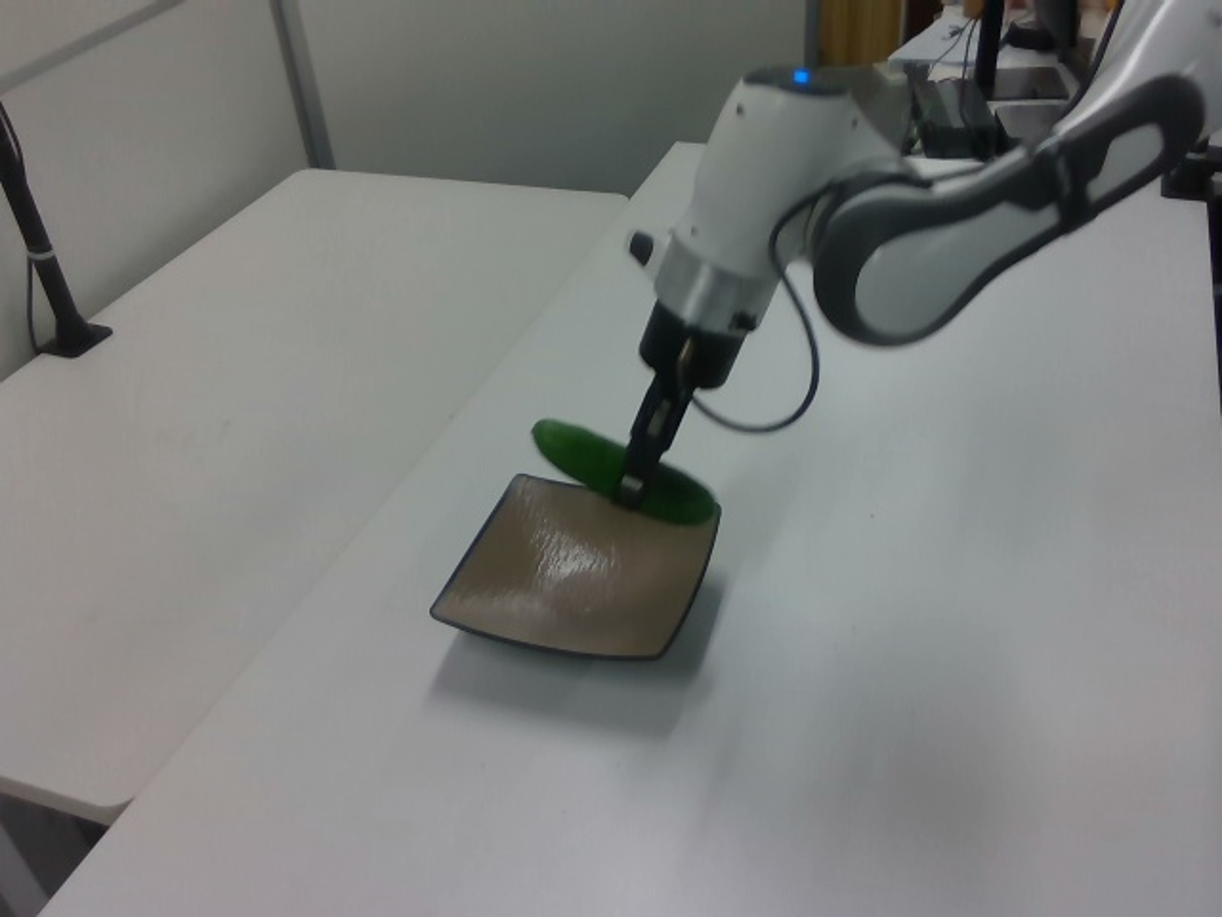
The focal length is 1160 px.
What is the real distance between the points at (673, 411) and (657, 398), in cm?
1.6
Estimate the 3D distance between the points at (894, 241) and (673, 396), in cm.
22.3
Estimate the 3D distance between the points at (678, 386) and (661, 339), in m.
0.039
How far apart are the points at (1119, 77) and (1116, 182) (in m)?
0.065
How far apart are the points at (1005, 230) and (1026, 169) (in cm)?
3.9
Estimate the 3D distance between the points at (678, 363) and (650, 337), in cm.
3.2
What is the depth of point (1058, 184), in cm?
72.7
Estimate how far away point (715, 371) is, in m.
0.883
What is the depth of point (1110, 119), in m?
0.717
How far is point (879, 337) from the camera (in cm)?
76.9
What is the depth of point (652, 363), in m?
0.888
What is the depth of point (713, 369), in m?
0.882
